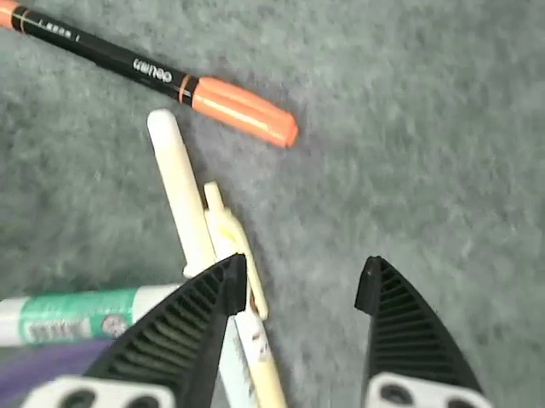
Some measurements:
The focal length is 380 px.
Compute the depth of pixel (x=155, y=163) in camera coordinates. Give it in cm. Return JSON.

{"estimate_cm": 16.4}

does the camera sit more than 9.7 centimeters from pixel (x=392, y=158)
Return JSON.

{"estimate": true}

Say whether the cream pen @ (x=179, y=178) is located less than 30 centimeters from the camera that shot this. Return JSON.

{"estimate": true}

